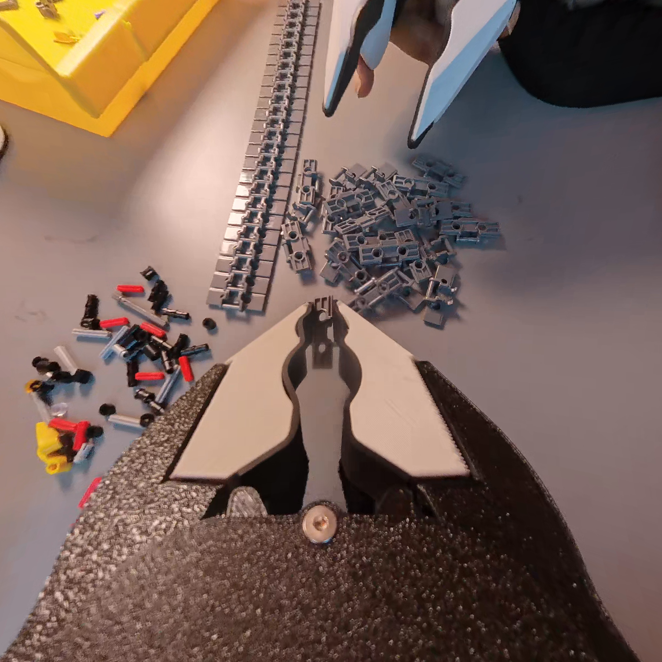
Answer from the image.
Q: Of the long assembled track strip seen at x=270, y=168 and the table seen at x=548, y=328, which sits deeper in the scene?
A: long assembled track strip
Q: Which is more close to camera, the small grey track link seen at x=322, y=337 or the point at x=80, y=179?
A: small grey track link seen at x=322, y=337
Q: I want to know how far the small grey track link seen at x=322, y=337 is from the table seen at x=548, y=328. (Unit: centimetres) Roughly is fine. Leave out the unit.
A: 14
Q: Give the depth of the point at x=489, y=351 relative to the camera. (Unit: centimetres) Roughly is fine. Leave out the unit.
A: 18
